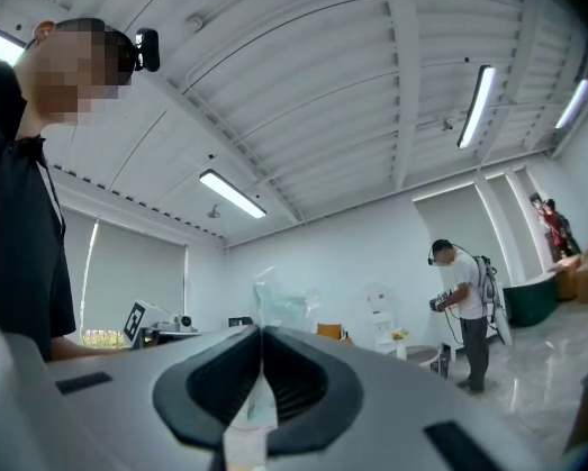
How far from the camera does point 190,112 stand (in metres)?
1.095

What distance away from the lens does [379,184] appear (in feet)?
9.663

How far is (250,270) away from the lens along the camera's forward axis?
141.96 inches

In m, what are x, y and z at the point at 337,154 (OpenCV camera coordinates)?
(0.600, -1.072, 2.147)

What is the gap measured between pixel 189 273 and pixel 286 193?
7.820 ft

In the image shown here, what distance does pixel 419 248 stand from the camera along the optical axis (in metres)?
2.580

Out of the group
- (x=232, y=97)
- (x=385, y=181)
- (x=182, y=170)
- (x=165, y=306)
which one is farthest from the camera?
(x=385, y=181)

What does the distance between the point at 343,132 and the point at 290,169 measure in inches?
31.29

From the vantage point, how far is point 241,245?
3905 mm

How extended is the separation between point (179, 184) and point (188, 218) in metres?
0.993

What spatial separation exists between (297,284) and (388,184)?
2.496 metres

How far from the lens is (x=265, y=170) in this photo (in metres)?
2.174

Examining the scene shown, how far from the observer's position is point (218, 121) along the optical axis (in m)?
1.392

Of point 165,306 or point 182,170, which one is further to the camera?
point 165,306

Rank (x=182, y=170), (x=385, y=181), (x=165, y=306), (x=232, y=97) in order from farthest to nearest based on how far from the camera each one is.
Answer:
1. (x=385, y=181)
2. (x=165, y=306)
3. (x=182, y=170)
4. (x=232, y=97)

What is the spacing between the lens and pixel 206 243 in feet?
11.323

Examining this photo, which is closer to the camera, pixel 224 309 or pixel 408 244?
pixel 408 244

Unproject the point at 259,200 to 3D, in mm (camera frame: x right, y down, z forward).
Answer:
(-577, -591, 2767)

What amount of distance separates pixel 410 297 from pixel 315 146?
2.643 m

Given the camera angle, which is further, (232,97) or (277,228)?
(277,228)

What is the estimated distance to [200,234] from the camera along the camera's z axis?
10.569 ft

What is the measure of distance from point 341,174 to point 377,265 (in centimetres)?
160.4

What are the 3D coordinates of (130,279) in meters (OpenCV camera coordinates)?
(-2.508, 0.672, 1.852)
